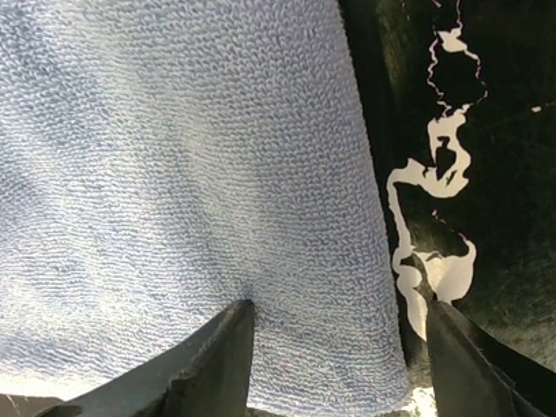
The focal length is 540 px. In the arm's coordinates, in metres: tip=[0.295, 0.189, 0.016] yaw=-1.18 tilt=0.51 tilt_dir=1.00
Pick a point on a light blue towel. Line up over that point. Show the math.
Light blue towel: at (136, 143)
Where the gripper would land: (339, 315)
Error right in the picture ≈ -0.050 m
Error up in the picture ≈ 0.047 m
Picture right, in the arm's axes = (cos(yaw), sin(yaw)) = (cos(-1.18), sin(-1.18)) = (0.381, -0.925)
Picture up, in the arm's axes = (-sin(yaw), cos(yaw)) = (0.925, 0.381)
Move = error right · picture right + error up · picture up = -0.050 · (0.381, -0.925) + 0.047 · (0.925, 0.381) = (0.024, 0.064) m
New position = tip + move = (0.295, 0.189) + (0.024, 0.064) = (0.319, 0.253) m
Distance to move = √(0.024² + 0.064²) = 0.068 m
Lined up to begin with (within 0.02 m)? 0.068 ≥ 0.02, so no
